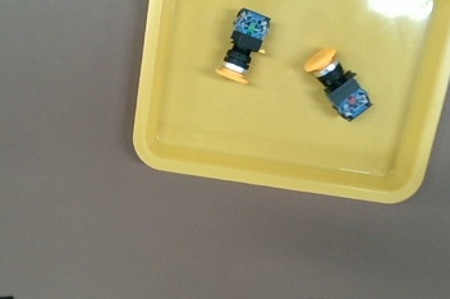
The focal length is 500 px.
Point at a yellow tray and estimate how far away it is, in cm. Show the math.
Pixel: (170, 116)
Edges: (143, 43), (446, 89)
Size in pixels = sqrt((446 - 143)^2 + (89 - 43)^2) = 306 px
Actual size: about 33.8 cm
Distance from the camera = focal length * actual size / size in pixels = 500 * 33.8 / 306 = 55.2 cm
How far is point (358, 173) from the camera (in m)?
0.589
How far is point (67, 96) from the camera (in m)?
0.578
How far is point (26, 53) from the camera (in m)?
0.569
